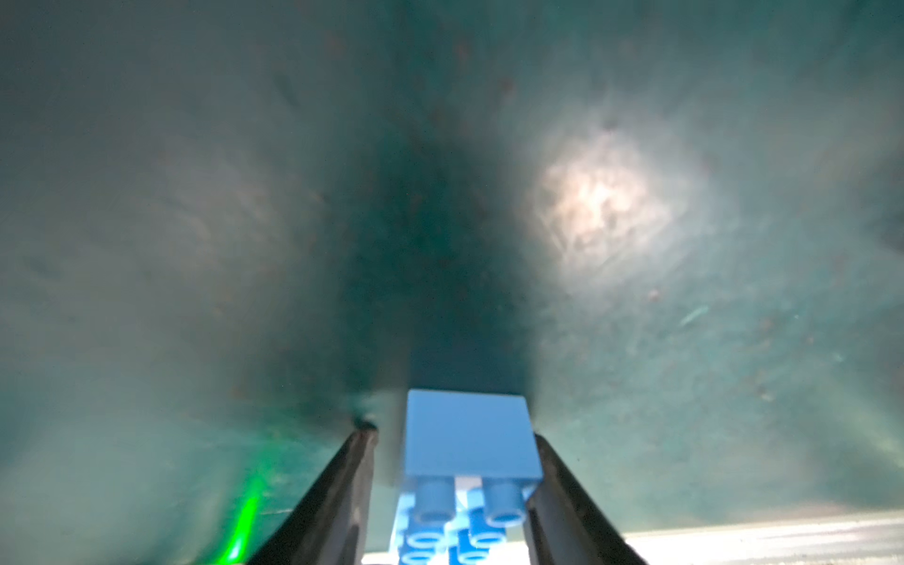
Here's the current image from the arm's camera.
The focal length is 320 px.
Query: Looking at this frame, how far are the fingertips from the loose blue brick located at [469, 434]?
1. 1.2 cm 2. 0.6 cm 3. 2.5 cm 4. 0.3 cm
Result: 3.
